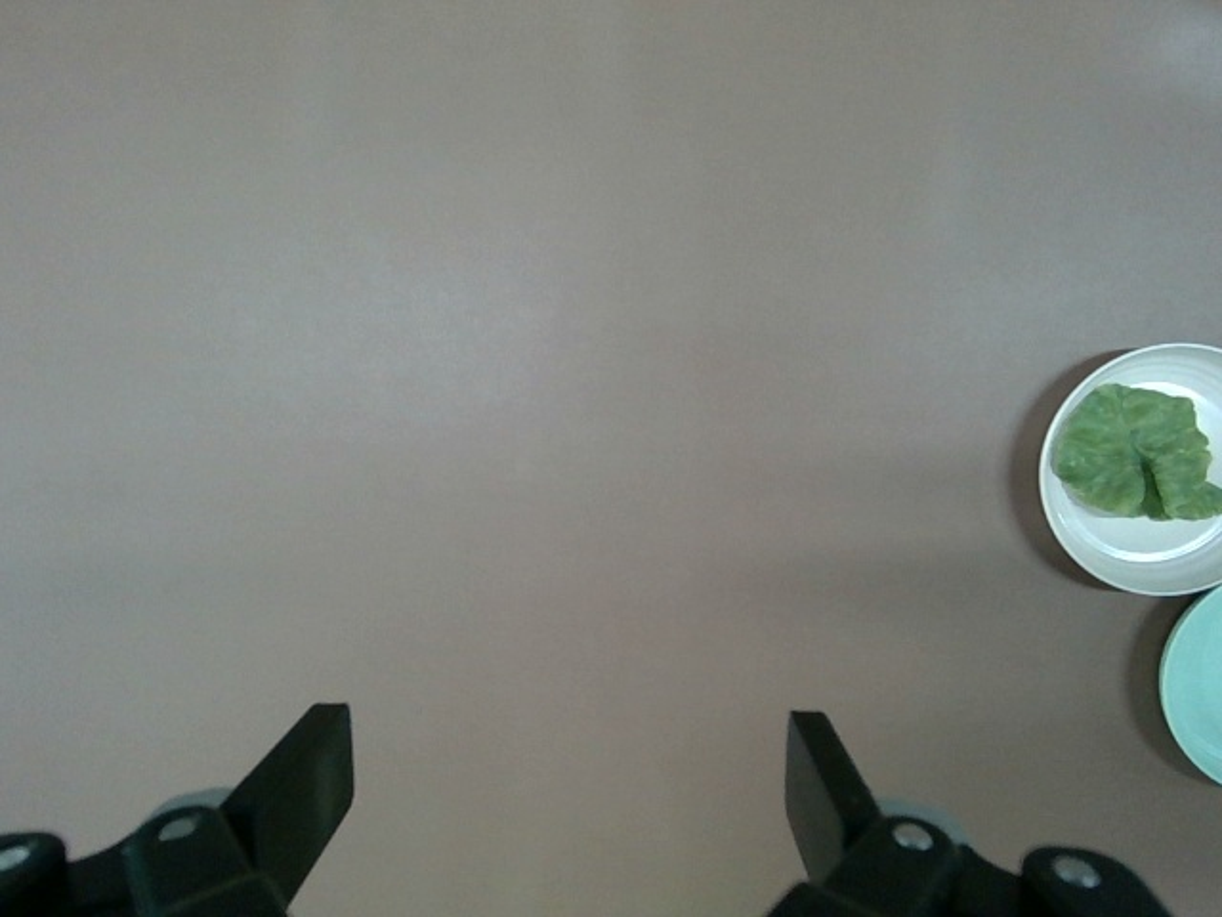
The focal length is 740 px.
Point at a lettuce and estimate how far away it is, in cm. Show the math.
Location: (1140, 449)
Edges: (1136, 386), (1136, 516)
Size in the image = 516 - 386 = 130 px
True size ≈ 10.4 cm
Distance = focal length · true size / size in the image = 740 · 10.4 / 130 = 59.2 cm
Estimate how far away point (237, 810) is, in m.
0.115
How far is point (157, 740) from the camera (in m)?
0.670
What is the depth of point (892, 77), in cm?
58.2
